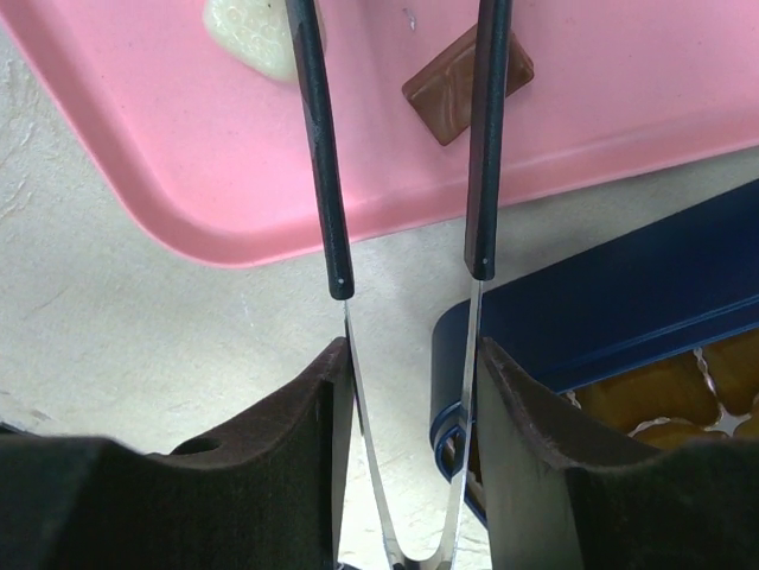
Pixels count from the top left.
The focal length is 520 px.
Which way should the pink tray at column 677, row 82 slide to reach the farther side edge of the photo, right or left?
left

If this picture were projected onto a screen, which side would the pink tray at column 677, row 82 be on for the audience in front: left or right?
right

